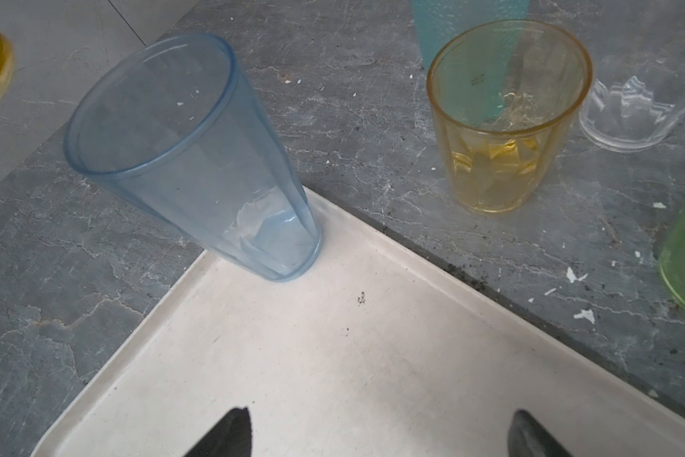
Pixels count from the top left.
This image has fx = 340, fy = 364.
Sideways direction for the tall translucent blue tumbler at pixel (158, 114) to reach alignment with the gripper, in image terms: right.
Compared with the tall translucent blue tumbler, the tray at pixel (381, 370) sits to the right in the photo.
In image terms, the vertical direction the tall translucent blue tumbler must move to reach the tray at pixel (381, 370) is down.
